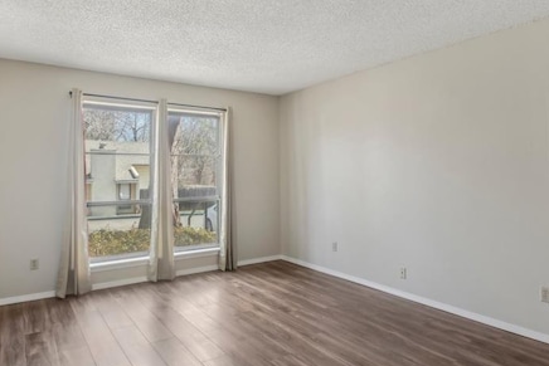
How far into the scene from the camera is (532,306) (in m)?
3.09

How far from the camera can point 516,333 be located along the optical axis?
10.4 feet

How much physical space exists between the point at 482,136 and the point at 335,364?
232cm

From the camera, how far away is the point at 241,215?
18.9 feet

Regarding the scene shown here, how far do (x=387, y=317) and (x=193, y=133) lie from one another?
3499 mm

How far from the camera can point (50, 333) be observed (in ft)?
11.1

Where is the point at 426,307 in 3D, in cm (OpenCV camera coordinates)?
(151, 124, 383)

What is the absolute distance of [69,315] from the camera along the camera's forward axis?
384 centimetres

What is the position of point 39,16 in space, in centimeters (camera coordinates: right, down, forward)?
(-180, -128, 308)

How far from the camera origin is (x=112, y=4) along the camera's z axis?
2845 millimetres

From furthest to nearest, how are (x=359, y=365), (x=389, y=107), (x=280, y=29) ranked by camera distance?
(x=389, y=107)
(x=280, y=29)
(x=359, y=365)

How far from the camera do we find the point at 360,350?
2.93m

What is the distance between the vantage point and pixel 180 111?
17.5 feet

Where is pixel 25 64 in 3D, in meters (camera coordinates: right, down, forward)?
(-2.65, -1.27, 4.29)

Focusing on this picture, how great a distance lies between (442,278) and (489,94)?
1780mm

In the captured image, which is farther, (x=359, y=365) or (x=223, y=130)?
(x=223, y=130)

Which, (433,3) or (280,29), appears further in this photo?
(280,29)

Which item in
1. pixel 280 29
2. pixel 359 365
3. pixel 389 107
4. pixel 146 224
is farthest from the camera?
pixel 146 224

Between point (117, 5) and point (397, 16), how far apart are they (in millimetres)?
2104

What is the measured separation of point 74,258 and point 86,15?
2.64 metres

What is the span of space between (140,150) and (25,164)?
124 centimetres

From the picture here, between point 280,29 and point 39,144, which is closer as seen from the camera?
point 280,29

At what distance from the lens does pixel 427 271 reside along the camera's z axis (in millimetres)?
3909
